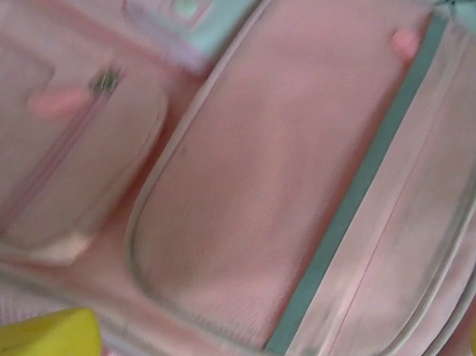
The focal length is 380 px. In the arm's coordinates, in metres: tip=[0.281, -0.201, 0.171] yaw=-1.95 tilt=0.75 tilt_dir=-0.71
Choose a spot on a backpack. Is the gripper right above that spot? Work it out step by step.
Backpack: at (306, 247)
Spot straight below the gripper: (233, 306)
Gap right in the picture ≈ 0.034 m
Gap up in the picture ≈ 0.028 m
Picture right, in the arm's axes = (cos(yaw), sin(yaw)) = (cos(-1.95), sin(-1.95)) = (-0.370, -0.929)
Picture up, in the arm's axes = (-sin(yaw), cos(yaw)) = (0.929, -0.370)
Move = gap right × picture right + gap up × picture up = 0.034 × (-0.370, -0.929) + 0.028 × (0.929, -0.370) = (0.013, -0.042) m
New position = tip + move = (0.281, -0.201) + (0.013, -0.042) = (0.294, -0.243) m
Distance to move = √(0.013² + (-0.042)²) = 0.044 m
Lined up (within 0.02 m)? 0.044 ≥ 0.02, so no
